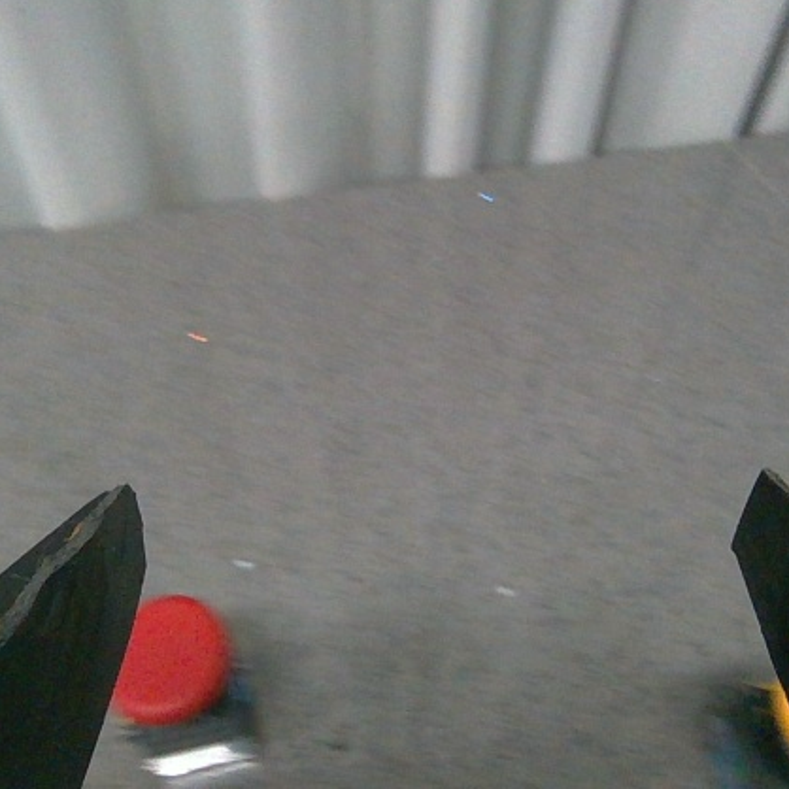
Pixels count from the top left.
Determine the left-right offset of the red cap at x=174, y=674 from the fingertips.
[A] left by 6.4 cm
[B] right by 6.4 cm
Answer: A
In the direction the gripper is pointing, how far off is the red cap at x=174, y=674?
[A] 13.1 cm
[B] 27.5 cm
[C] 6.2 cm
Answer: C
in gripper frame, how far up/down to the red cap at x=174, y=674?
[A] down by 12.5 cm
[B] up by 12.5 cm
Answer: A
